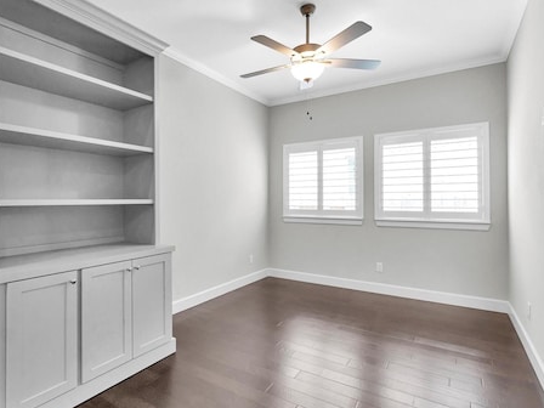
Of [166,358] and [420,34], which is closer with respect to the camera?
[166,358]

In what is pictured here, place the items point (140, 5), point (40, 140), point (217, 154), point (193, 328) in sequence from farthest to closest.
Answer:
point (217, 154) > point (193, 328) > point (140, 5) > point (40, 140)

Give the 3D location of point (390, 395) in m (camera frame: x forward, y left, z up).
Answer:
(2.38, -0.76, -1.24)

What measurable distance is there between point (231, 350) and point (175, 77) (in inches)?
114

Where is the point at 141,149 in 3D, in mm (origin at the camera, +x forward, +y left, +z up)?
(2729, 1067, 441)

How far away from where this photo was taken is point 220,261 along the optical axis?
453 centimetres

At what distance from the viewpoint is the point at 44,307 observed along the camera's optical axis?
1978 mm

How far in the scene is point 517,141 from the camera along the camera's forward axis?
332 centimetres

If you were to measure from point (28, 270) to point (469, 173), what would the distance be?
4.41 m

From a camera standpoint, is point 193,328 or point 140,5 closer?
point 140,5

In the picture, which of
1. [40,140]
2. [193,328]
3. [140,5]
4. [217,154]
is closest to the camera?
[40,140]

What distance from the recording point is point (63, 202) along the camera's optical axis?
7.10ft

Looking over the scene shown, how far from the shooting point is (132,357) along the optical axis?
252cm

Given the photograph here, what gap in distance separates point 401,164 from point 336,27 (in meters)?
2.06

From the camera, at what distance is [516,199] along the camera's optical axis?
3.47 metres

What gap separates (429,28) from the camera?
3.34 metres

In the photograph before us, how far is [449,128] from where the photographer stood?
4.29m

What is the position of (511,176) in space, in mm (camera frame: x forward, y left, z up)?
(3735, -2429, 287)

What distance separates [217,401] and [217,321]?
1409 mm

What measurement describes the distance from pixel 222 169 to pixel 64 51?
2.32m

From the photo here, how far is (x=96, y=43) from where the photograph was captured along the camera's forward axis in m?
2.61

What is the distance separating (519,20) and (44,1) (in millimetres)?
3765

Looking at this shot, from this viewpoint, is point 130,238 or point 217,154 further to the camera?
point 217,154
